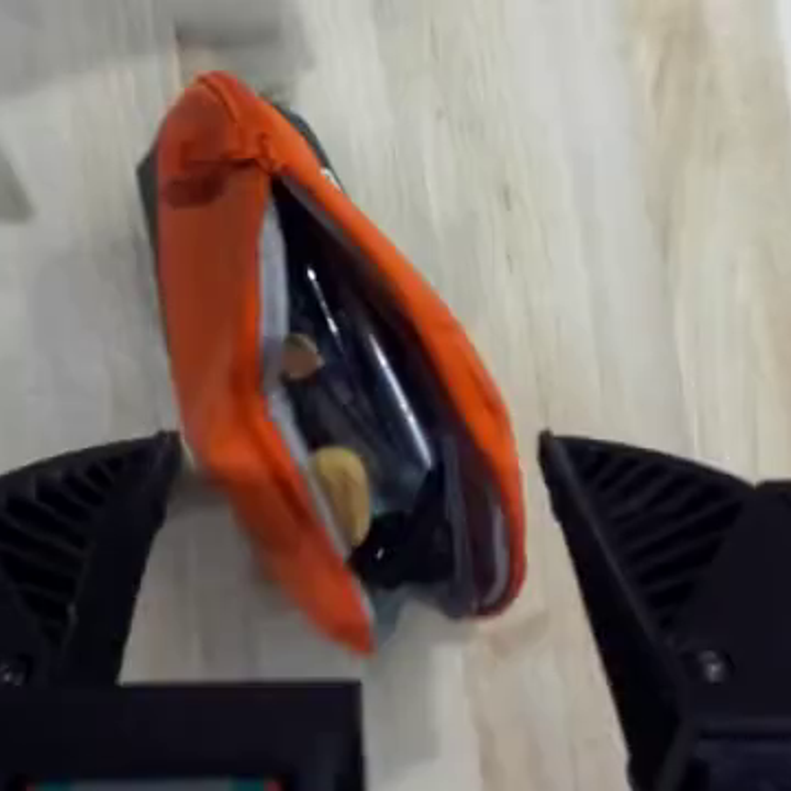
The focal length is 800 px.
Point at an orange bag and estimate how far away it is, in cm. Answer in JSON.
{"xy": [277, 262], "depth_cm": 27.1}
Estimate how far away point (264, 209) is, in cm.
26.4
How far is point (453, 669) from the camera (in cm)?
37.1
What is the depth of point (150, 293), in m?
0.345
